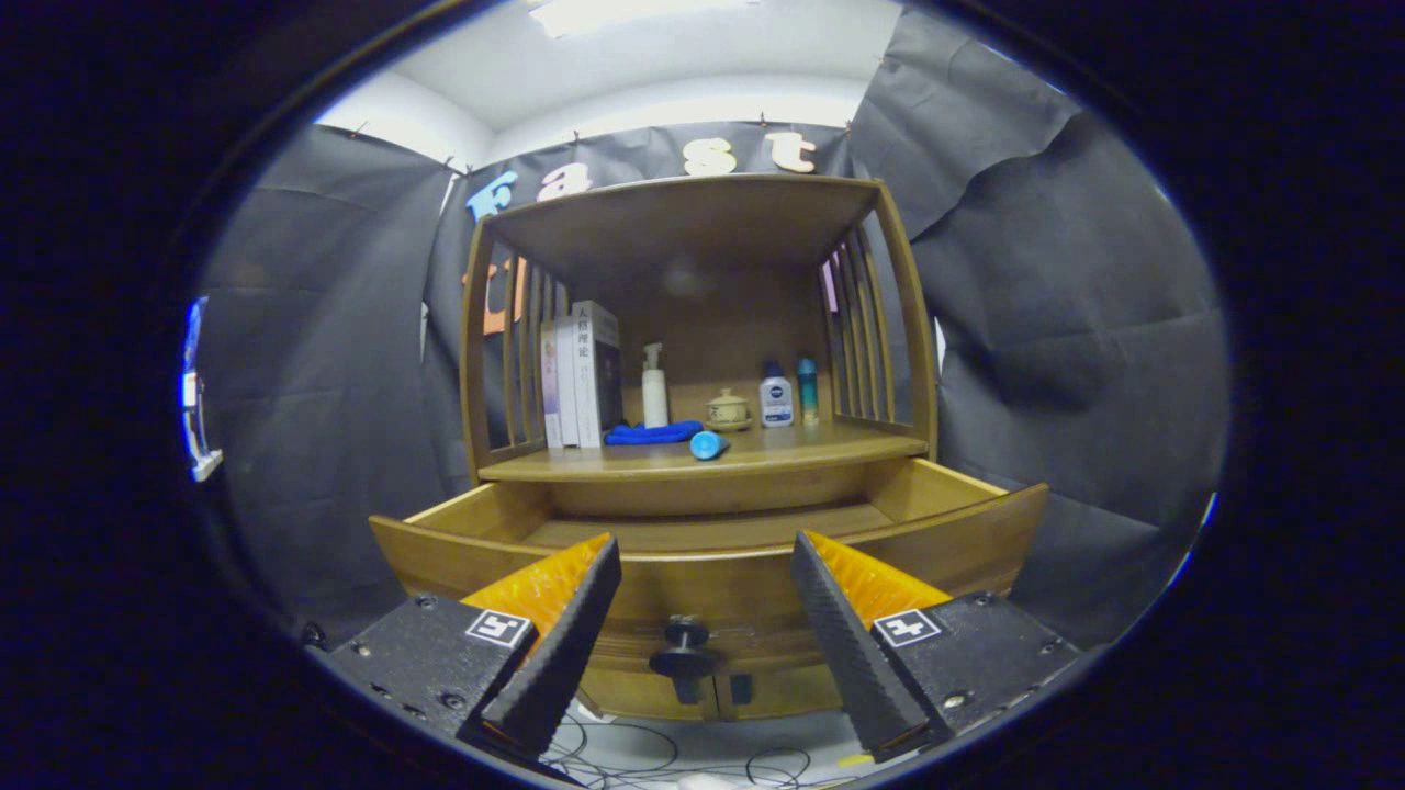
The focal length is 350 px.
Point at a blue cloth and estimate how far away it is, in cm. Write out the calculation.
Pixel: (671, 435)
Edges: (604, 437), (701, 430)
Span in pixels = √((701 - 604)² + (437 - 430)²) = 97 px
True span ≈ 16.0 cm
Distance from the camera = focal length × true span / span in pixels = 350 × 16.0 / 97 = 57.7 cm
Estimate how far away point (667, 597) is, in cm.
15.5
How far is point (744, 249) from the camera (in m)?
0.591
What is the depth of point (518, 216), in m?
0.372
